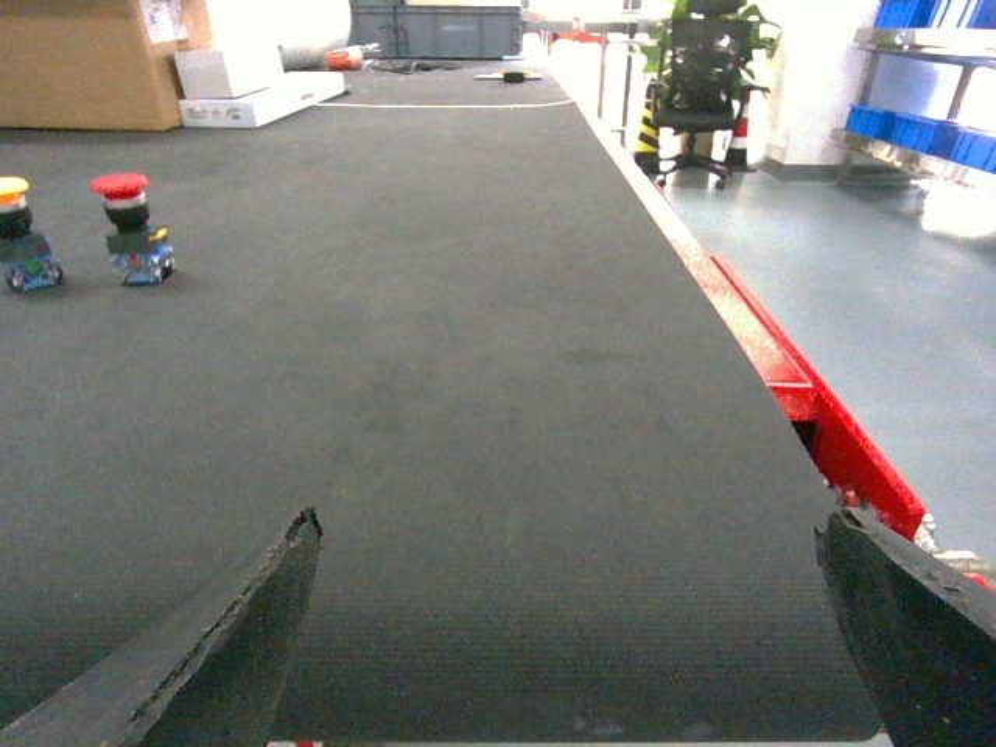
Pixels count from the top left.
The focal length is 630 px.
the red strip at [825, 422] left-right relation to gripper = Right
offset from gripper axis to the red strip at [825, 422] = Right: 0.173 m; down: 0.130 m
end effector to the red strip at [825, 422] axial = 0.231 m
